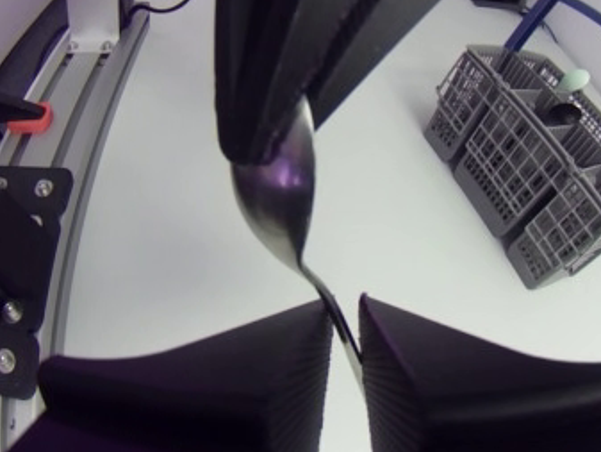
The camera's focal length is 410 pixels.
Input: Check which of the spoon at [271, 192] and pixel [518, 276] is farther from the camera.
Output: pixel [518, 276]
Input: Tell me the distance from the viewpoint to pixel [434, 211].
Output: 364 mm
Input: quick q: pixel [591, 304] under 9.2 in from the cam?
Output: no
